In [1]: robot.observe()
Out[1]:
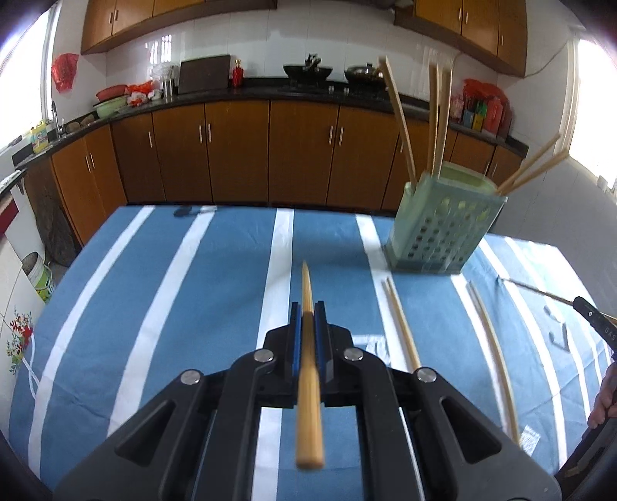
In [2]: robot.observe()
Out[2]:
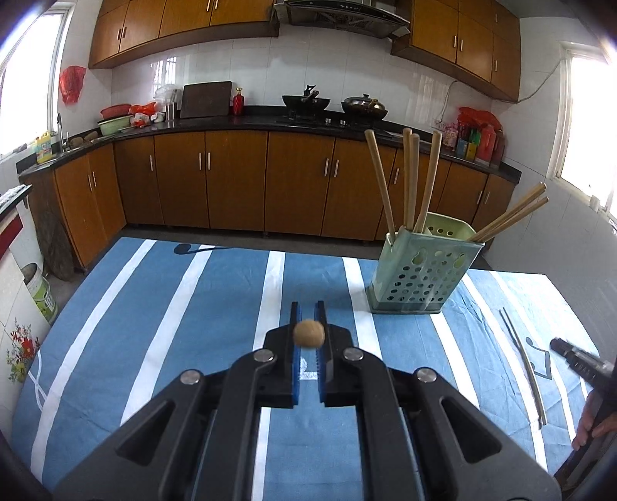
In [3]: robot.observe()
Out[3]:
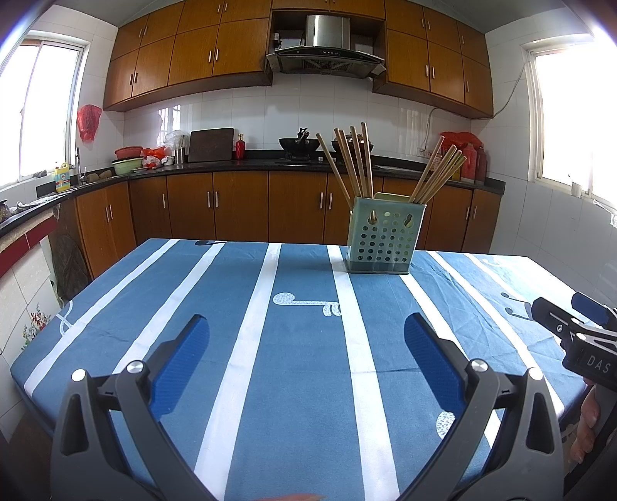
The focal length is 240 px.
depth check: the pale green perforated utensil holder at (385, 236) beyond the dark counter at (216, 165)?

no

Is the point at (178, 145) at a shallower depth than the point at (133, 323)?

no

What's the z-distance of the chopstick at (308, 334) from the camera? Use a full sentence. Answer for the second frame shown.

The distance from the camera to the chopstick at (308, 334) is 3.6 inches.

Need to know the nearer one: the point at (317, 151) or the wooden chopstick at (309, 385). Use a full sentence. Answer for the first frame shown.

The nearer to the camera, of the point at (317, 151) and the wooden chopstick at (309, 385), is the wooden chopstick at (309, 385).

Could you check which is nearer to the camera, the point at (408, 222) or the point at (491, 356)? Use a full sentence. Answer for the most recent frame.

Looking at the point at (408, 222) and the point at (491, 356), the camera sits closer to the point at (491, 356).

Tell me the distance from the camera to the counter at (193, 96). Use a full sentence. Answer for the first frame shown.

The counter at (193, 96) appears at a camera distance of 45.5 inches.

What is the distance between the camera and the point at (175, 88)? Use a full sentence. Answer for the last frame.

The camera is separated from the point at (175, 88) by 55.1 inches.

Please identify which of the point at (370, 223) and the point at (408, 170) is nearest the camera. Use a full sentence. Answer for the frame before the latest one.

Of the point at (370, 223) and the point at (408, 170), the lower depth value goes to the point at (408, 170).

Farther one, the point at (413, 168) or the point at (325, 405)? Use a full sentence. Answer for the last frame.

Between the point at (413, 168) and the point at (325, 405), the more distant from the lens is the point at (413, 168).

